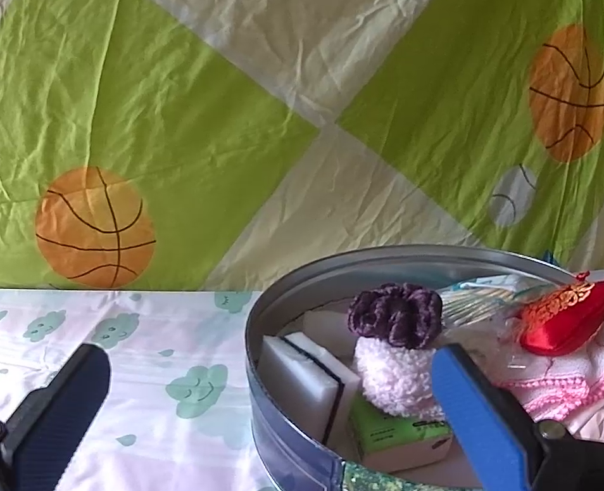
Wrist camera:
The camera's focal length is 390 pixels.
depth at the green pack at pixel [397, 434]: 0.182 m
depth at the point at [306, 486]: 0.154 m
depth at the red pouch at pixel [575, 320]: 0.184 m
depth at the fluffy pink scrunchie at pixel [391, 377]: 0.175 m
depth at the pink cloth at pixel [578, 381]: 0.164 m
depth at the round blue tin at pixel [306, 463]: 0.147 m
